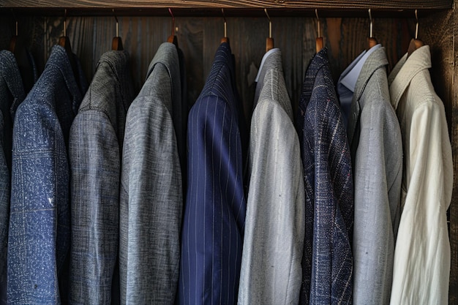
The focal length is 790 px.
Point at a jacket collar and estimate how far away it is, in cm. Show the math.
Position in the image: (361, 85)
Opposite edges: (350, 146), (379, 47)
Size in pixels = √((379 − 350)² + (146 − 47)²) = 103 px
Physical size ≈ 27.6 cm
Distance from the camera = focal length × physical size / size in pixels = 790 × 27.6 / 103 = 211.7 cm
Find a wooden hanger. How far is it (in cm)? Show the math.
Position in the image: (69, 50)
Opposite edges: (65, 9), (78, 85)
Size in pixels = √((78 − 65)² + (85 − 9)²) = 77 px
Physical size ≈ 22.1 cm
Distance from the camera = focal length × physical size / size in pixels = 790 × 22.1 / 77 = 226.7 cm
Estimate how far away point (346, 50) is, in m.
2.38
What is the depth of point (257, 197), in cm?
196.1
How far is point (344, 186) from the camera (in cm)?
198.6
